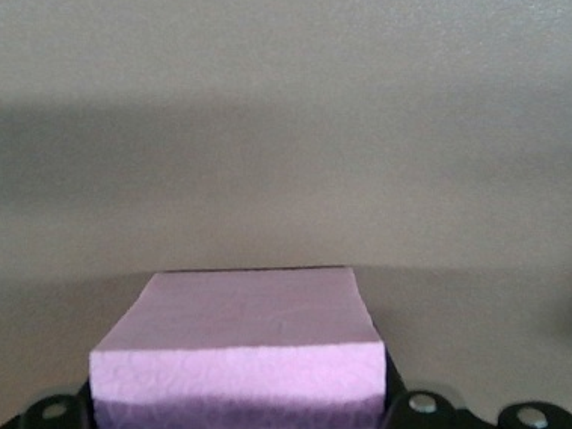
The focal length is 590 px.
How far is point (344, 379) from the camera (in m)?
0.11
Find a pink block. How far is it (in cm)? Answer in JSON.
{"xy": [234, 381], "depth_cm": 11.1}
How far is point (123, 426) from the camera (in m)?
0.11
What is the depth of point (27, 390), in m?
0.18
